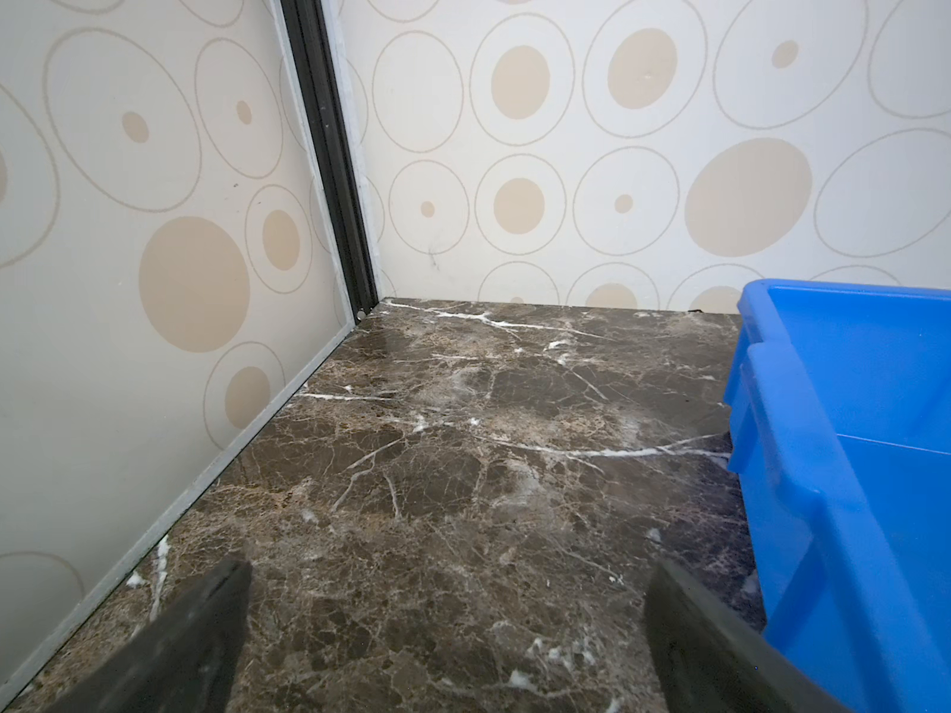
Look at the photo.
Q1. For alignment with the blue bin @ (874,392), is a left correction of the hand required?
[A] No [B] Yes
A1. A

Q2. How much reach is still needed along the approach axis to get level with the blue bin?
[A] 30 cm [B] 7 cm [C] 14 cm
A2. C

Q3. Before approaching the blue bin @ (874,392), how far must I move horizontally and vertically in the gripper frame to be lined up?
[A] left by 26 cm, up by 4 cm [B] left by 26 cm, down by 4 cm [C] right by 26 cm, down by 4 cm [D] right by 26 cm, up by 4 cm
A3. C

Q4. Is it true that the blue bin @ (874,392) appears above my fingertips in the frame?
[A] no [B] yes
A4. B

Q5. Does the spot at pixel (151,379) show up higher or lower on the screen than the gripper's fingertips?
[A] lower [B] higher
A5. B

